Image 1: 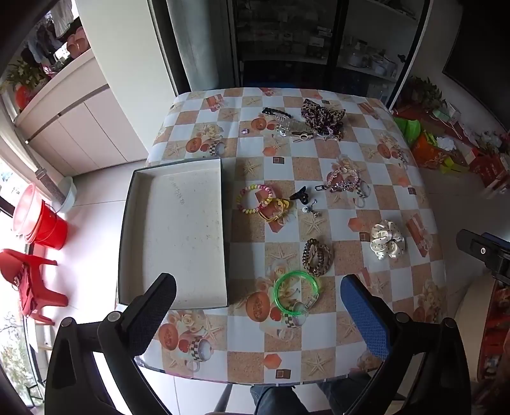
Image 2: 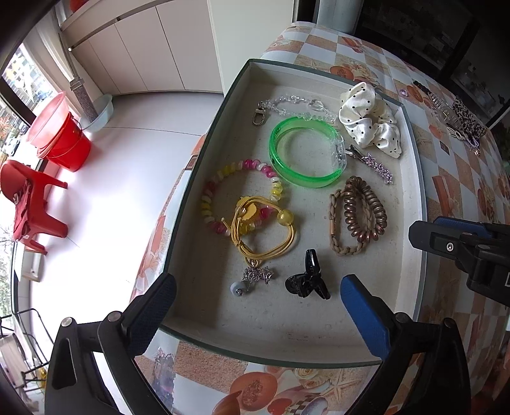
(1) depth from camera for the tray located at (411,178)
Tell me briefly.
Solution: It's about 163 millimetres away.
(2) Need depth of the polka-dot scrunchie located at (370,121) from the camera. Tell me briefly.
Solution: It's about 160 millimetres away.
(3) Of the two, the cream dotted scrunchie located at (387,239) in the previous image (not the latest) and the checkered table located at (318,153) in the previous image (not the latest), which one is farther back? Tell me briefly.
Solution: The checkered table.
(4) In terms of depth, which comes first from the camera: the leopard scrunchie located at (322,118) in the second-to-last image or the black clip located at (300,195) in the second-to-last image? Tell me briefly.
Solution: Should be the black clip.
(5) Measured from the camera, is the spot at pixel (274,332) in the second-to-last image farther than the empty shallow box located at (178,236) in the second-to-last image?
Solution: No.
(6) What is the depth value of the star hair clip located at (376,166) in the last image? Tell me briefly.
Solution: I'd estimate 174 millimetres.
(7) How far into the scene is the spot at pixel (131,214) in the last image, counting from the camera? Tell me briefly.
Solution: Close to 786 millimetres.
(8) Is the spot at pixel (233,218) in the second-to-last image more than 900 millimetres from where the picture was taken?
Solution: No.
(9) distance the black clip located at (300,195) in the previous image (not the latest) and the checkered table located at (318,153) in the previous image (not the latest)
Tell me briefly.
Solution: They're about 141 millimetres apart.
